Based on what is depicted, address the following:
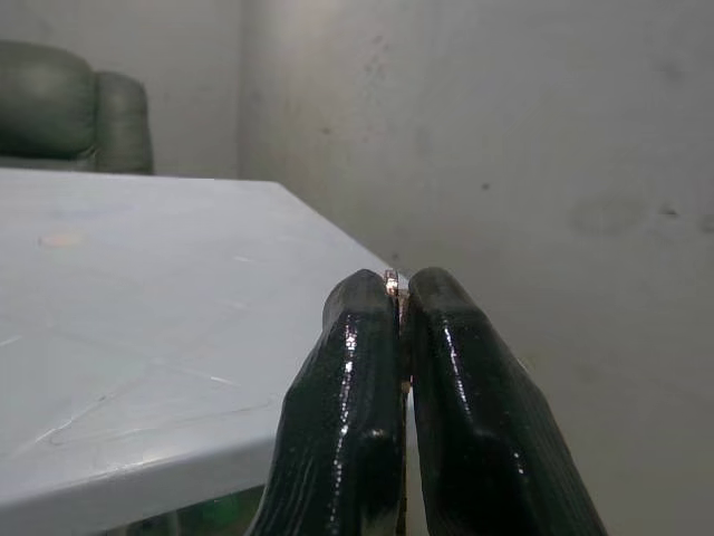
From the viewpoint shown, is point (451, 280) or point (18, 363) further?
point (18, 363)

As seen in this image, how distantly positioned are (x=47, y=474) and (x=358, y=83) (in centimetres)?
85.5

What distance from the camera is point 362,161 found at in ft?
3.017

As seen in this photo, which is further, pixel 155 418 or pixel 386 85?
pixel 386 85

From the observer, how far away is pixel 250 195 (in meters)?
0.834

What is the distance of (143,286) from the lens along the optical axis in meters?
0.432

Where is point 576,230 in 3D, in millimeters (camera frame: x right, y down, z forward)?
(246, -37, 508)

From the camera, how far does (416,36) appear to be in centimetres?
79.1

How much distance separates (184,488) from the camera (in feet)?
0.829

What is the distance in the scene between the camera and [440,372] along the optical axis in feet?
0.218

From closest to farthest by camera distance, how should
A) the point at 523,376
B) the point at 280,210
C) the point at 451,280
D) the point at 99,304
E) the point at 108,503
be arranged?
1. the point at 523,376
2. the point at 451,280
3. the point at 108,503
4. the point at 99,304
5. the point at 280,210

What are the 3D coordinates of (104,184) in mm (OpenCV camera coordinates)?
(-486, -152, 873)

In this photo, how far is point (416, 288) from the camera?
3.49 inches

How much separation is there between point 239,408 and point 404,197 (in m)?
0.598

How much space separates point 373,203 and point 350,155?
0.440 feet

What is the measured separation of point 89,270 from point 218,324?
0.172m

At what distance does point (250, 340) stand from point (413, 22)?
675 millimetres

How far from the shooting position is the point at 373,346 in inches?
2.65

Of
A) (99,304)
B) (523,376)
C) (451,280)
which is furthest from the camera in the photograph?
(99,304)

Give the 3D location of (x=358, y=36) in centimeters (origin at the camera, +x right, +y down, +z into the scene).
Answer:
(0.4, -46.0, 91.8)

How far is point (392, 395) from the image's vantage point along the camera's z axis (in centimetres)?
6.2

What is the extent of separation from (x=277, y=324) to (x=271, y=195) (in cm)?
49.4

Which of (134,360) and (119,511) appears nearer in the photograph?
(119,511)
